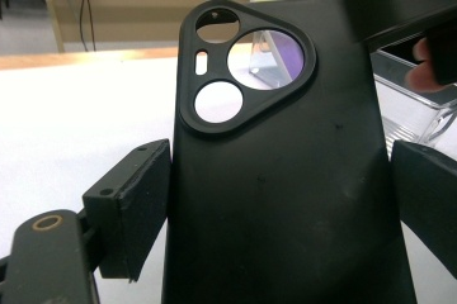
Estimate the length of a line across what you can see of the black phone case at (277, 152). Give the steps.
Physical size ≈ 7.3 cm
Edges: (174, 152), (385, 152)
Size in pixels = 385 - 174 = 211 px
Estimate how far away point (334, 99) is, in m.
0.099
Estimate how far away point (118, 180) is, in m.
0.070
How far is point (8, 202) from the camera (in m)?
0.178
